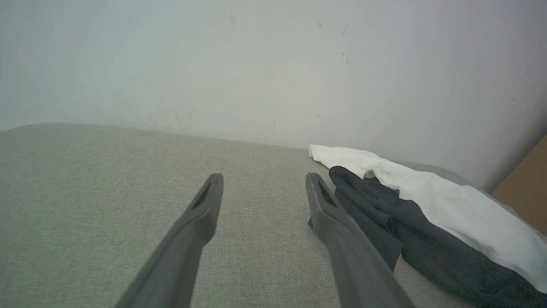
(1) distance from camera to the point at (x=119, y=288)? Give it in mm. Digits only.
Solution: 173
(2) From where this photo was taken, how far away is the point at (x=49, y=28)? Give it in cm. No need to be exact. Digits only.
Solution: 43
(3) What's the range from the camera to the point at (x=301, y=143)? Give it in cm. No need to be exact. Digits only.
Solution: 67
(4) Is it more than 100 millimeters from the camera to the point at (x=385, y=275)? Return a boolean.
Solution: False
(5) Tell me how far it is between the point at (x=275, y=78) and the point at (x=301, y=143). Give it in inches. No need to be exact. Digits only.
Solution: 9
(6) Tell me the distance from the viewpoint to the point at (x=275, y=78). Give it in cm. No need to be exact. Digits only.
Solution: 55
